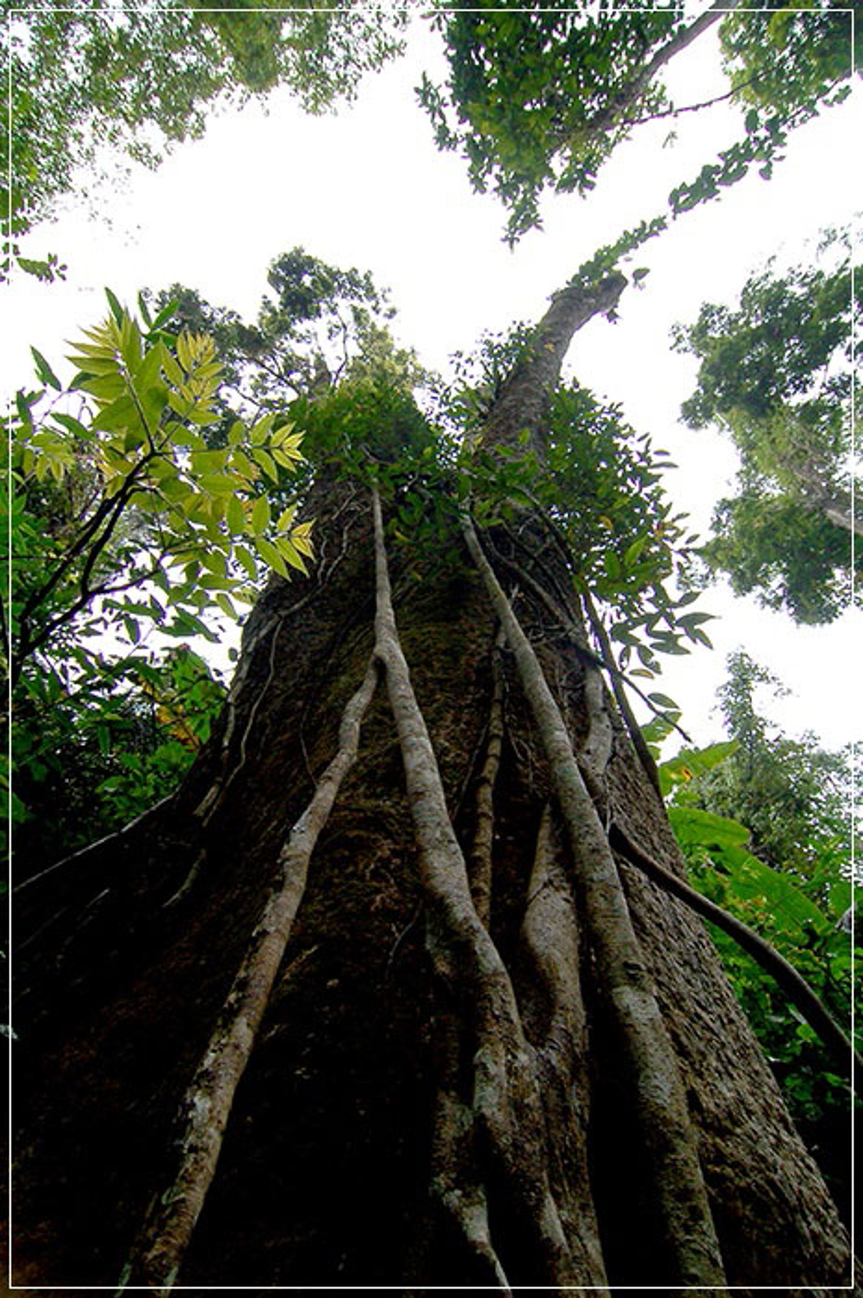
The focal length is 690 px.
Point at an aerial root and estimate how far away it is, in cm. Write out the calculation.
Pixel: (474, 968)
Edges: (373, 490), (552, 1280)
Span in pixels = √((552 - 373)² + (1280 - 490)²) = 810 px
Real span ≈ 450.0 cm
Depth = focal length × real span / span in pixels = 690 × 450.0 / 810 = 383.3 cm
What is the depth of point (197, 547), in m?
5.312
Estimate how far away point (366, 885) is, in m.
4.828
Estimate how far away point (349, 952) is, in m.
4.442
